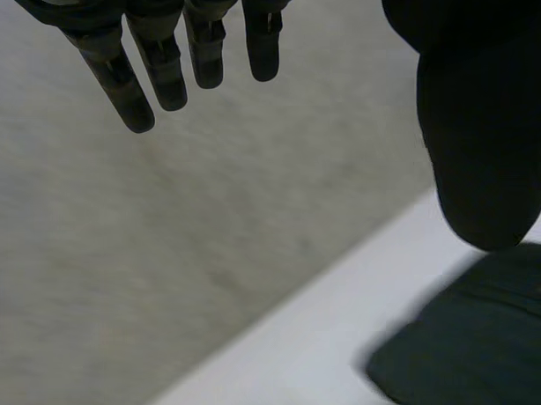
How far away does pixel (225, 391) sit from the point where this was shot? 20.7 inches
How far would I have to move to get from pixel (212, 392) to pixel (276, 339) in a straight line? 4.9 inches
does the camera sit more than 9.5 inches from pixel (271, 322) yes
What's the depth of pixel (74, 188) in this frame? 21.3 inches
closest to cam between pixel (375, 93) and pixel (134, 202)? pixel (134, 202)
